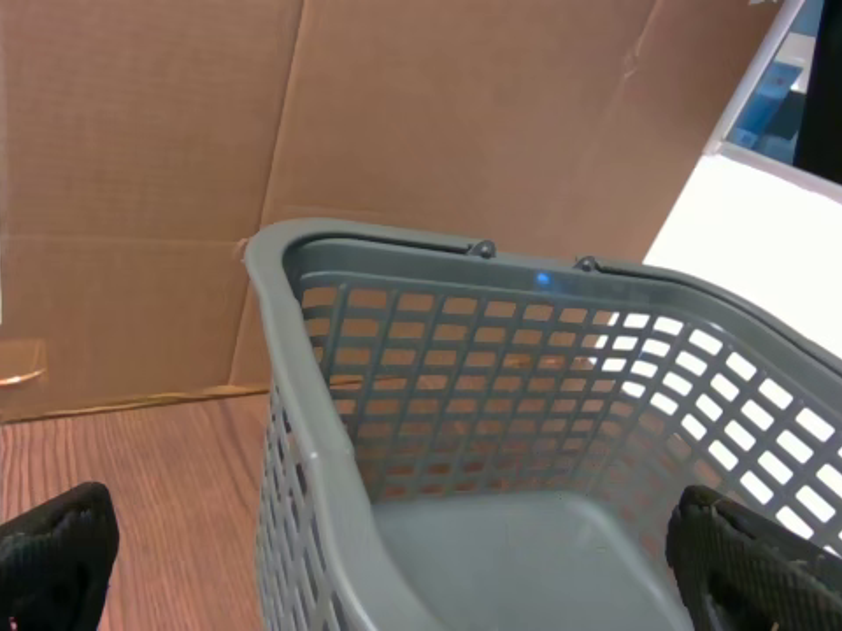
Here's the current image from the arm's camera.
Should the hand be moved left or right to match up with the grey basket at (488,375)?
right
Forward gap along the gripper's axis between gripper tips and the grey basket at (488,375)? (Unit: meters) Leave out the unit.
0.310
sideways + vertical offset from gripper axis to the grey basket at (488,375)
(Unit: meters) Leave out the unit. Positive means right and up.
(0.077, -0.167)
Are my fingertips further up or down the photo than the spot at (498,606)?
up
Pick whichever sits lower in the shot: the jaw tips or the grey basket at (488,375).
the jaw tips
